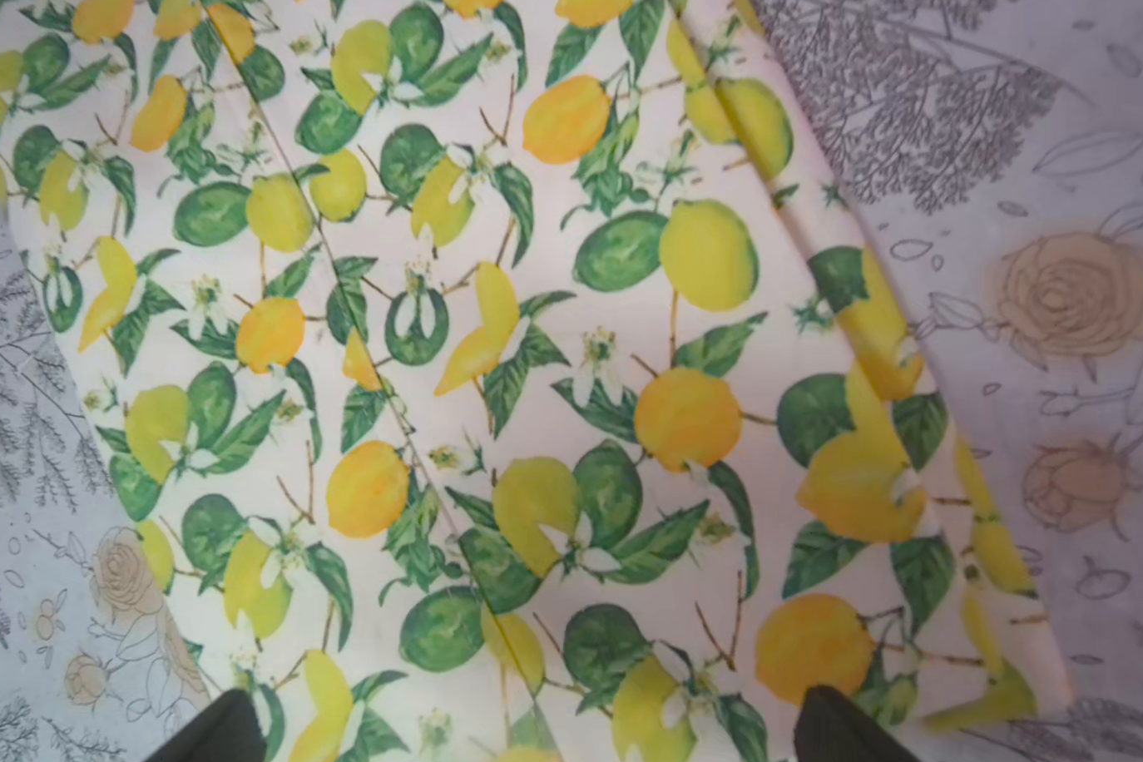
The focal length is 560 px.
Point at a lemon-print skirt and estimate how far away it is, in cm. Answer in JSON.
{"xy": [541, 464], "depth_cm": 14.1}
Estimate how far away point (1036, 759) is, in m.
0.122
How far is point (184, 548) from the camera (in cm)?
16.8
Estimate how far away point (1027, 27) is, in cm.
13.2
